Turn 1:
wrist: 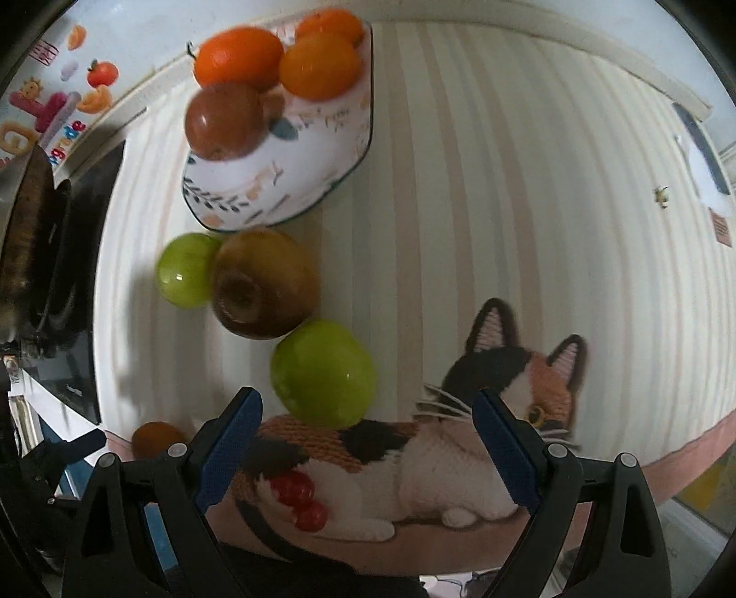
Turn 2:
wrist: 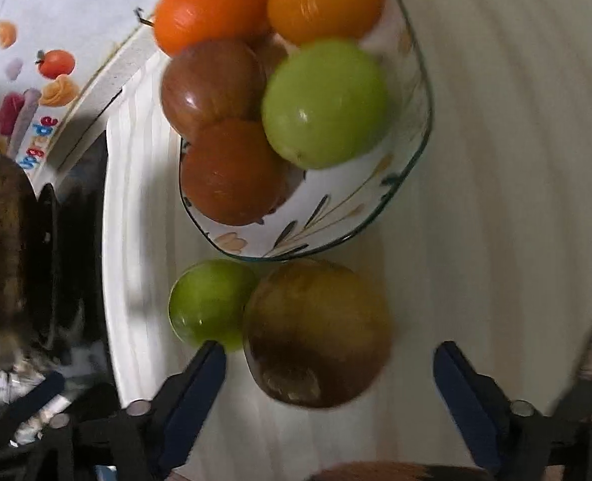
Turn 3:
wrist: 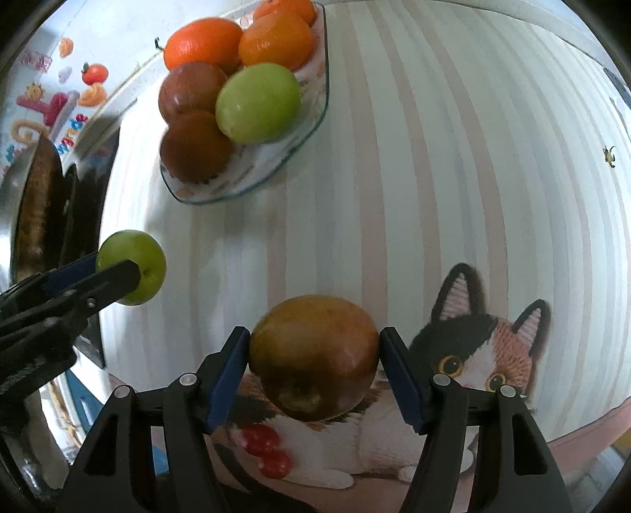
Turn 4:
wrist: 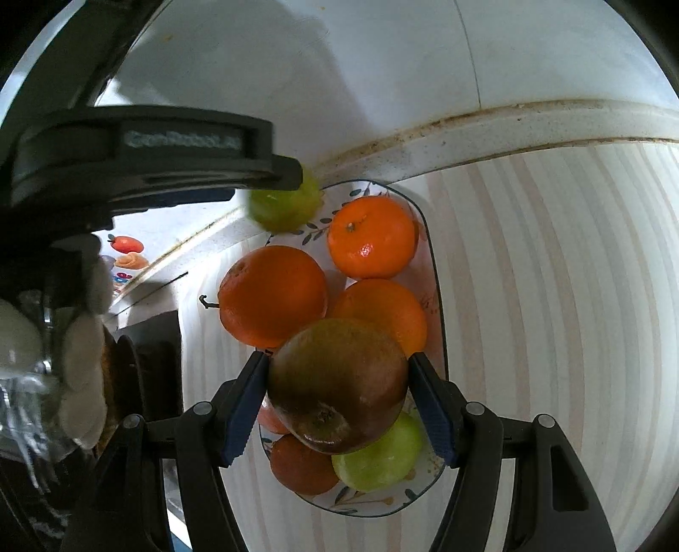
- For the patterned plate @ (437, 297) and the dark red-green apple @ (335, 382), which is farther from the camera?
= patterned plate
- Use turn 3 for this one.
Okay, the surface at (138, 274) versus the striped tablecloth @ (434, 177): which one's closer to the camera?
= surface at (138, 274)
